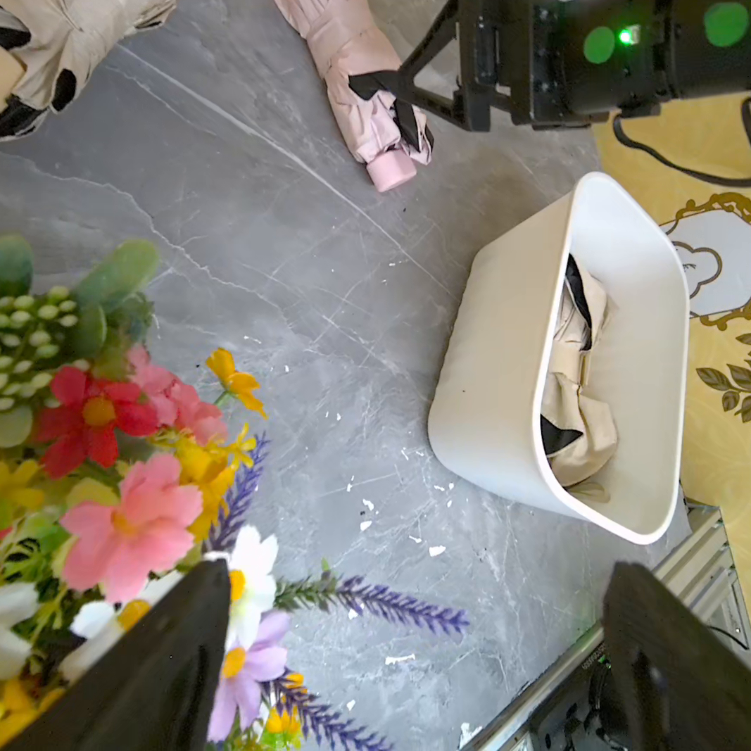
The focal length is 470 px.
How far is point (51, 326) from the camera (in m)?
0.136
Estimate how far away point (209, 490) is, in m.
0.146
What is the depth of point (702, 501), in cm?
67.3
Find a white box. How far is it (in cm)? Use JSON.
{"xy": [486, 406], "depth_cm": 33.2}
